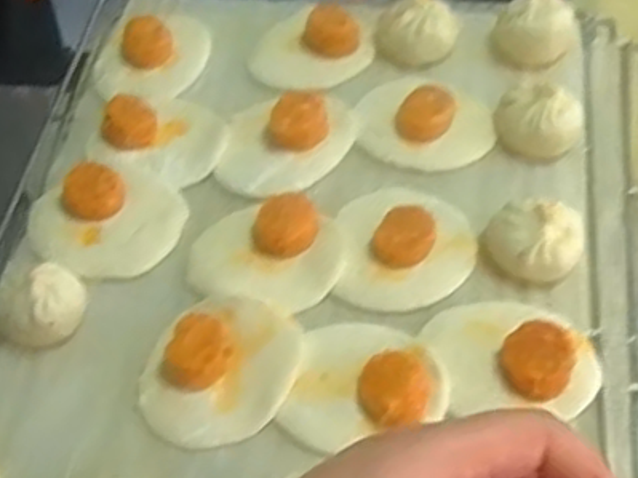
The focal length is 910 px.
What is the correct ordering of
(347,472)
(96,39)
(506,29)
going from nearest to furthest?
(347,472), (506,29), (96,39)

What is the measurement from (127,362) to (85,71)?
27.6 centimetres

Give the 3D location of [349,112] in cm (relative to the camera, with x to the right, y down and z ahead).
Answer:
(2.1, -9.1, 66.1)

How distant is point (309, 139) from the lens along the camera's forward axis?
2.075ft

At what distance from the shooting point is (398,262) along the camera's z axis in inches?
22.45

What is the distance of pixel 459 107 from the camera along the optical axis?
25.48 inches

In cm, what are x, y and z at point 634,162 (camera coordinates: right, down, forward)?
(21.6, -5.3, 64.1)

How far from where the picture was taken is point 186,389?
0.525 metres

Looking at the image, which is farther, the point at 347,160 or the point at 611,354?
the point at 347,160

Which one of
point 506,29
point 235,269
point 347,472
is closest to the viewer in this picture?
point 347,472

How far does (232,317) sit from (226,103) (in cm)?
20.1

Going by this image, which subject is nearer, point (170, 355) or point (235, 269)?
point (170, 355)

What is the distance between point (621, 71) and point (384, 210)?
0.234m

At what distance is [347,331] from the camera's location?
0.550m

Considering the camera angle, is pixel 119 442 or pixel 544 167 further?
pixel 544 167

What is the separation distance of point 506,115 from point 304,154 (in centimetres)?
13.9

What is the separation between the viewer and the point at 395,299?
22.16 inches

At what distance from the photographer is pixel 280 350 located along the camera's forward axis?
536 millimetres

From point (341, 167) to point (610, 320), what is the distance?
20.5 cm

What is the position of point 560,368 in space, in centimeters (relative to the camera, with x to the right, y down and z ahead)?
(13.1, 7.1, 50.4)

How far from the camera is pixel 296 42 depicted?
718mm

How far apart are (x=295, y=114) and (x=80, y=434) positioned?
0.848 ft

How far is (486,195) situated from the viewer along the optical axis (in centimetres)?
60.7
